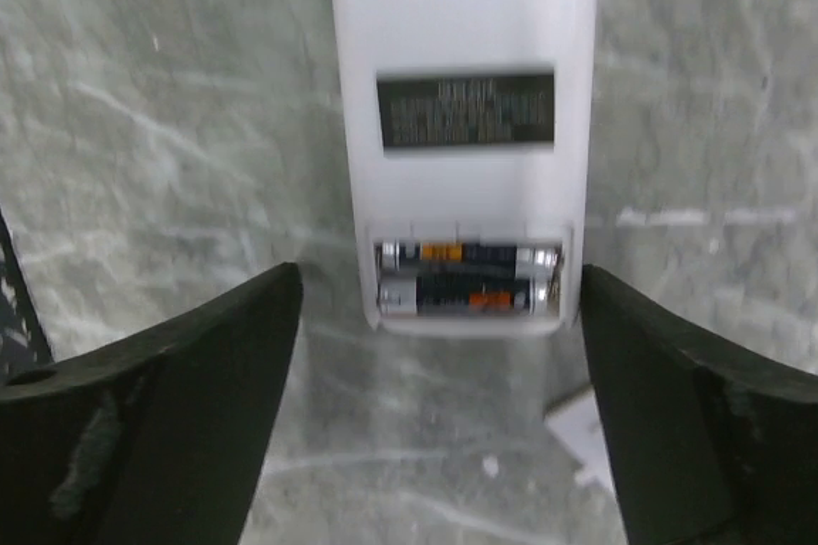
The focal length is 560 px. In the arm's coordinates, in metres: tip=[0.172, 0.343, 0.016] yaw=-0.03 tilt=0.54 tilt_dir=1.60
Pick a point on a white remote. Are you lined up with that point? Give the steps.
White remote: at (462, 16)
Going straight down, the gripper lands at: (436, 280)
Offset right in the image ≈ 0.008 m
Offset up in the image ≈ 0.066 m
Image right, in the arm's axes = (cos(yaw), sin(yaw)) = (cos(-0.03), sin(-0.03)) = (1.000, -0.030)
Image up, in the arm's axes = (-sin(yaw), cos(yaw)) = (0.030, 1.000)
Move = offset right × image right + offset up × image up = 0.008 × (1.000, -0.030) + 0.066 × (0.030, 1.000) = (0.010, 0.066) m
Target = tip + move = (0.172, 0.343) + (0.010, 0.066) = (0.182, 0.409) m
Length of the move = √(0.010² + 0.066²) = 0.067 m
Lined up (within 0.02 m)? 0.067 ≥ 0.02, so no
